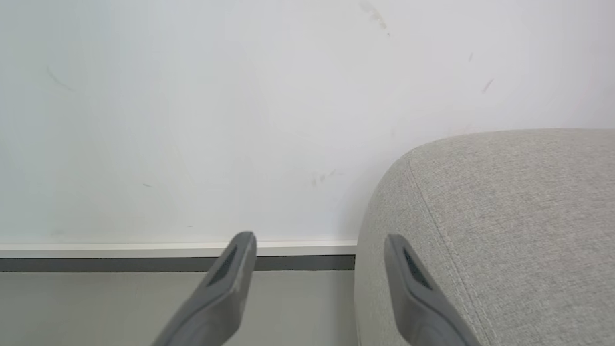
From this vantage point, how far off is the white wall near (164, 89)? No need to be exact. Write numbers in words.
forty-six centimetres
camera to the point at (163, 71) distance pls
No need to be exact. Write numbers in words.
forty-five centimetres
Compute the depth of the point at (218, 20) in camera coordinates. No need to be exact. Write numbers in words.
forty-two centimetres
Need depth of the point at (459, 341) from the camera. No need to be exact. Write numbers in words.
six centimetres
